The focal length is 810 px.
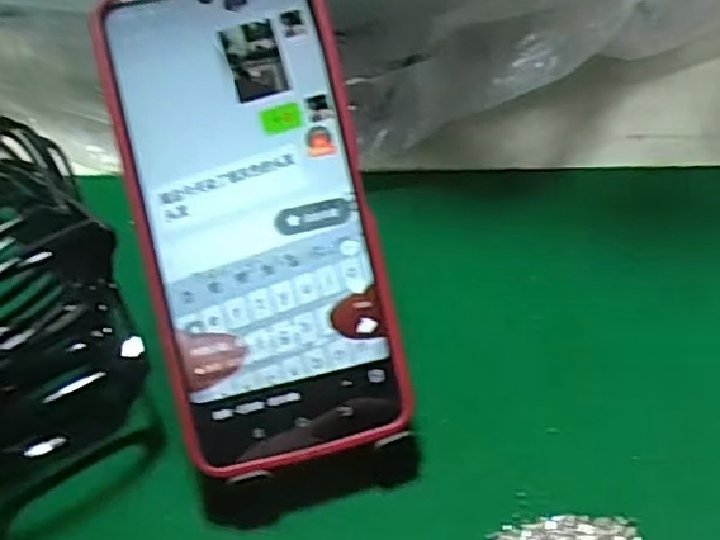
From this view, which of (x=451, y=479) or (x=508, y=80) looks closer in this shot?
(x=451, y=479)

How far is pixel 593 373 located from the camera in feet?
1.04

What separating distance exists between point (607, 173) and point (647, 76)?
8.3 cm

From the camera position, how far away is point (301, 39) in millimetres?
287

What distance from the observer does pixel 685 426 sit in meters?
0.30

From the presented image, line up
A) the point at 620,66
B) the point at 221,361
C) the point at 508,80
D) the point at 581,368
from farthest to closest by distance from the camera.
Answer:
the point at 620,66 → the point at 508,80 → the point at 581,368 → the point at 221,361

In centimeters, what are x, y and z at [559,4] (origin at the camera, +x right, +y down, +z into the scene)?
(9.5, -12.7, 39.8)

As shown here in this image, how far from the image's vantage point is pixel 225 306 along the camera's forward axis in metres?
0.28

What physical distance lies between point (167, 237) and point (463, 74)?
18.6 centimetres

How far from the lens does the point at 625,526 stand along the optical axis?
0.28m

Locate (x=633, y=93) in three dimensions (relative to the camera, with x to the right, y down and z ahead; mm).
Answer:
(140, -90, 427)

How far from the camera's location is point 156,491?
297 millimetres

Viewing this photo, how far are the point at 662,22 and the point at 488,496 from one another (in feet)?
0.87

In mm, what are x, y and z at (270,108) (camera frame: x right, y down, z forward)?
(-31, -56, 285)

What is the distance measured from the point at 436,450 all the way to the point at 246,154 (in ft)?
0.42

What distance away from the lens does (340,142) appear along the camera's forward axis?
0.29 metres

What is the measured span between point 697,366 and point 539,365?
6.0cm

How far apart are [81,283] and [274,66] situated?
0.356 feet

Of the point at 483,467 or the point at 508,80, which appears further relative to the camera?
the point at 508,80

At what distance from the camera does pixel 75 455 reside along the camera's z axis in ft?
0.99

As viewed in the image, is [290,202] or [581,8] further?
[581,8]

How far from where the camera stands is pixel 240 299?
279 mm

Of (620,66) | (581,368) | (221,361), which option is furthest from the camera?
(620,66)
